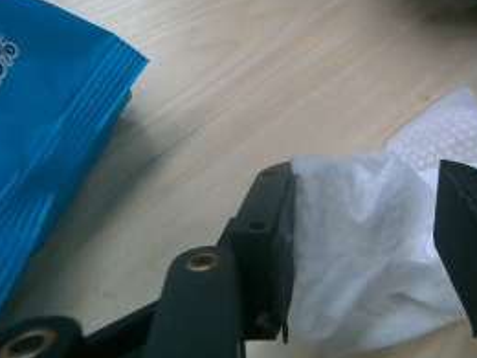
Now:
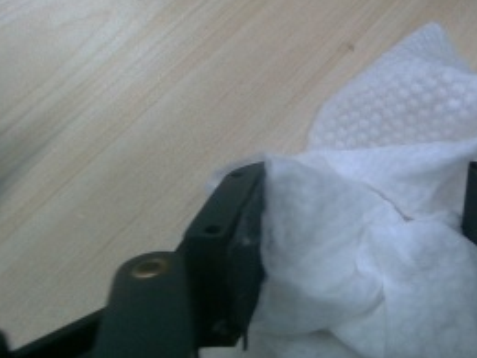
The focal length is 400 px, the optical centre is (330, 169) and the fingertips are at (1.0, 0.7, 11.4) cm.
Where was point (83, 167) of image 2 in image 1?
[223, 154]
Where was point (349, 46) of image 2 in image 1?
[426, 97]
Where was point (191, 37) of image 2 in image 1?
[304, 71]
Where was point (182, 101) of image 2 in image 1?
[298, 118]
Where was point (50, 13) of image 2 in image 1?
[194, 35]
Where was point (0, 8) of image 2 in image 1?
[157, 25]
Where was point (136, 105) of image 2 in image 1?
[263, 115]
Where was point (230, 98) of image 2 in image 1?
[334, 121]
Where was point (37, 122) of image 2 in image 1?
[187, 115]
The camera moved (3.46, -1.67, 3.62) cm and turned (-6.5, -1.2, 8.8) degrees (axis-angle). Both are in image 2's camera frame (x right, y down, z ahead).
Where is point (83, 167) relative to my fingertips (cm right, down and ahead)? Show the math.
Match in image 1: (223, 154)
Lens distortion: small
With the camera's turn undone = (223, 154) rotated by (6.5, 1.2, -8.8) degrees = (227, 125)
Disparity in x = 227 - 83 = 144 px
Pixels from centre = 227 - 330 = -103 px
Depth = (focal length × move right - pixels from centre × move ahead) / disparity = (400 × 3.46 - (-103) × 3.62) / 144 = (1384 - (-372.86)) / 144 = 1756.86 / 144 = 12.2 cm
Right of the camera = (x - centre x) × depth / focal length = (83 - 330) × 12.2 / 400 = -7.5 cm
Down from the camera = (y - centre y) × depth / focal length = (167 - 169) × 12.2 / 400 = -0.1 cm
From the fingertips = (right, down, depth) - fingertips = (-7.5, -0.1, 12.2) - (1.0, 0.7, 11.4) = (-8.5, -0.8, 0.8) cm
Between the fingers? no
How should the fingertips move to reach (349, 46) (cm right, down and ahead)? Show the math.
Match in image 1: (426, 97)
Lens distortion: small
With the camera's turn undone = (426, 97) rotated by (6.5, 1.2, -8.8) degrees = (422, 33)
Disparity in x = 422 - 349 = 73 px
Pixels from centre = 422 - 330 = 92 px
Depth = (focal length × move right - pixels from centre × move ahead) / disparity = (400 × 3.46 - 92 × 3.62) / 73 = (1384 - 333.04) / 73 = 1050.96 / 73 = 14.4 cm
Right of the camera = (x - centre x) × depth / focal length = (349 - 330) × 14.4 / 400 = 0.7 cm
Down from the camera = (y - centre y) × depth / focal length = (46 - 169) × 14.4 / 400 = -4.4 cm
From the fingertips = (right, down, depth) - fingertips = (0.7, -4.4, 14.4) - (1.0, 0.7, 11.4) = (-0.3, -5.1, 3.0) cm
Between the fingers? no
